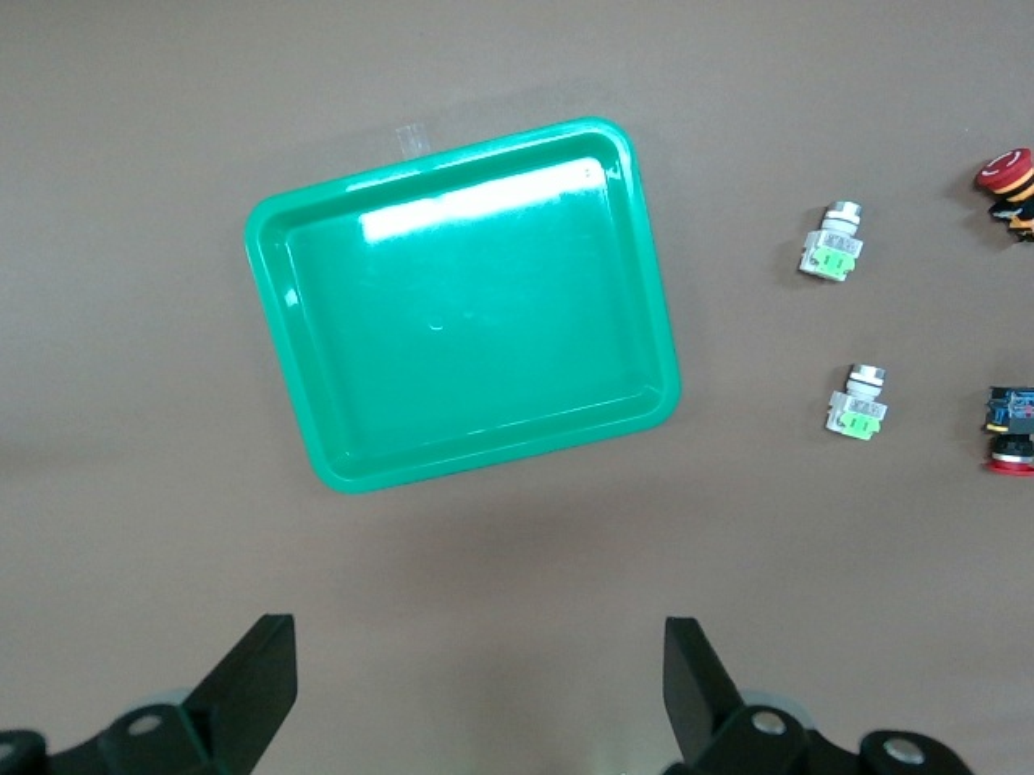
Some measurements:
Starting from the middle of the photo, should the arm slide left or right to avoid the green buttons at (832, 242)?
left
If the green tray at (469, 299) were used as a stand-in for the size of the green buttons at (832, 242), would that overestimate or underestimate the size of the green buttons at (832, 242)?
overestimate
